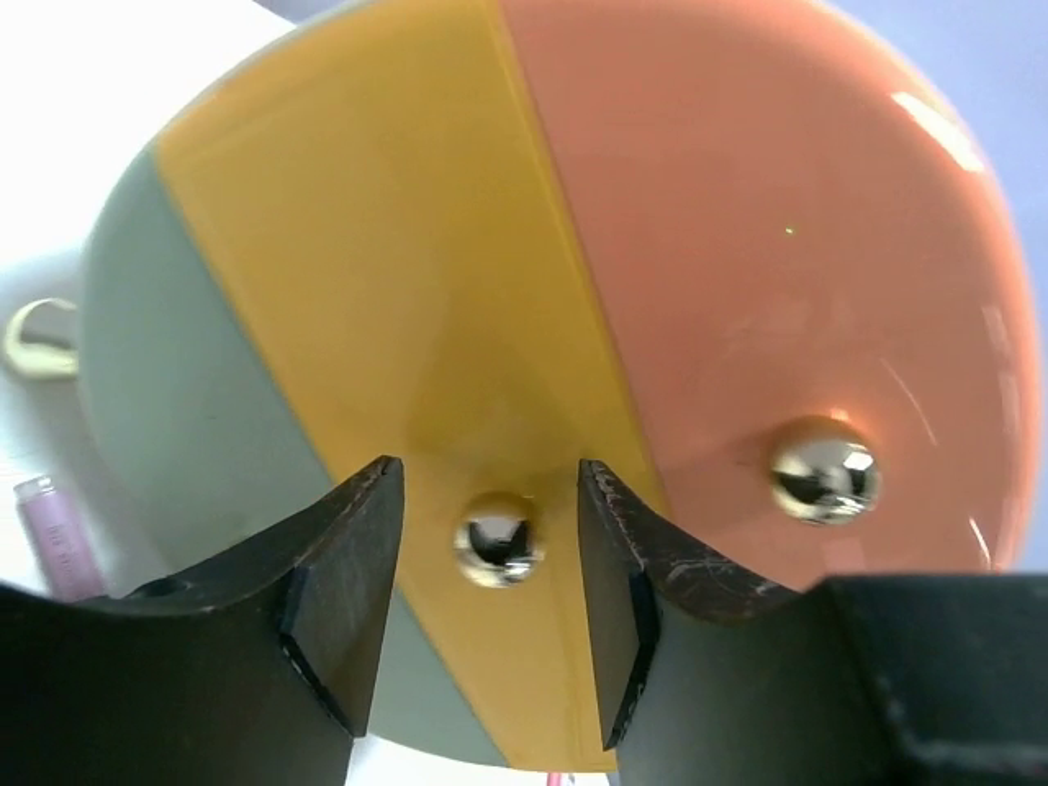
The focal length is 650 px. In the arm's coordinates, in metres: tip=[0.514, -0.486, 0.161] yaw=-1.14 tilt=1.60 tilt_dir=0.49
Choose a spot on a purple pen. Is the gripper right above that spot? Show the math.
Purple pen: pixel (53, 523)
Spot straight below the gripper: (488, 471)
Gap right in the image ≈ -0.015 m
Gap up in the image ≈ 0.012 m, ignoring height (the point only appears below the landing spot because of the viewpoint)
Image right, in the arm's axes = (cos(yaw), sin(yaw)) = (cos(-1.14), sin(-1.14)) = (0.418, -0.909)
Image up, in the arm's axes = (-sin(yaw), cos(yaw)) = (0.909, 0.418)
Move = gap right × image right + gap up × image up = -0.015 × (0.418, -0.909) + 0.012 × (0.909, 0.418) = (0.005, 0.019) m
New position = tip + move = (0.514, -0.486) + (0.005, 0.019) = (0.519, -0.467) m
Length of the move = √(0.005² + 0.019²) = 0.01965 m
Lined up (within 0.02 m)? 0.01965 < 0.02, so yes
